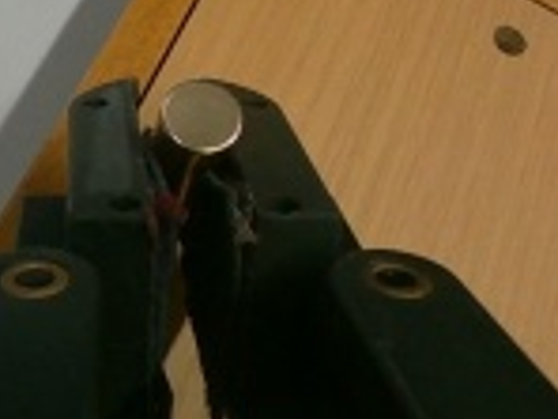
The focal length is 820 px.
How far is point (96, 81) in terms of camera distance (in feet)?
0.346

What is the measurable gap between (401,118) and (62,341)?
0.073 metres

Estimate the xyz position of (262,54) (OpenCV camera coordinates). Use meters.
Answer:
(-0.003, -0.022, 0.118)

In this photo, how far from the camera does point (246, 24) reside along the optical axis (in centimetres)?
12.1

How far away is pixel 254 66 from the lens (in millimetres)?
117

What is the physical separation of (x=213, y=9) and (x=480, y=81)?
0.042 meters

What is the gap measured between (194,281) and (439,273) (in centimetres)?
2.6

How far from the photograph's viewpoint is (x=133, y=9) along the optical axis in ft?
0.379

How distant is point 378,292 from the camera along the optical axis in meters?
0.073

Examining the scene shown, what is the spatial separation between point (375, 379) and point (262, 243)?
1.7cm

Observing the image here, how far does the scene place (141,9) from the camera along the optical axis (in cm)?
11.6

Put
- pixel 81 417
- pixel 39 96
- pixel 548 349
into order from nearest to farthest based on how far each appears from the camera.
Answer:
pixel 81 417, pixel 548 349, pixel 39 96

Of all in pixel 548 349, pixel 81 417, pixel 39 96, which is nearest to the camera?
pixel 81 417

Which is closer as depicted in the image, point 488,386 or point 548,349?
point 488,386

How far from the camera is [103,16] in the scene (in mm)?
158

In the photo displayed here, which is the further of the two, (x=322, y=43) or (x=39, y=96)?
(x=39, y=96)

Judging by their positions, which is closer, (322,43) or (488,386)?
(488,386)

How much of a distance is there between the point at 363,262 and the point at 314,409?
0.048ft

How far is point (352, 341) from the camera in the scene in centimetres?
7.0

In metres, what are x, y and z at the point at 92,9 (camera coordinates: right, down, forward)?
(-0.037, -0.040, 0.158)

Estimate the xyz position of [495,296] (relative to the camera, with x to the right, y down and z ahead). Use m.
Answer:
(0.026, 0.011, 0.114)

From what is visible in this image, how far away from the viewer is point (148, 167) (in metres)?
0.089

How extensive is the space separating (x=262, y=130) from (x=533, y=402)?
4.1cm
